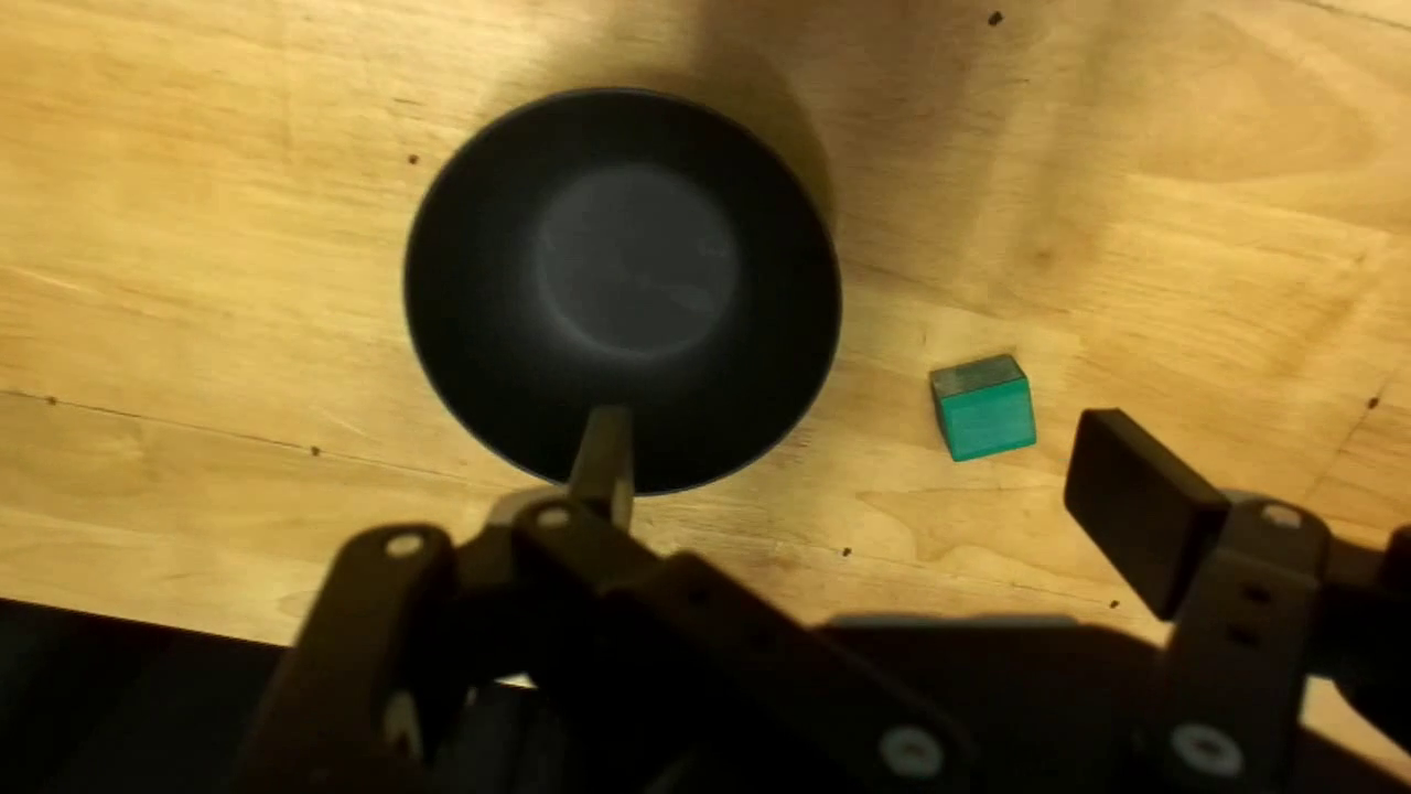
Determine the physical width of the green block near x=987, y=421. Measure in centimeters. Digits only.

5

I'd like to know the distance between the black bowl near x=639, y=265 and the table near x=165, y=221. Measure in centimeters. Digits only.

22

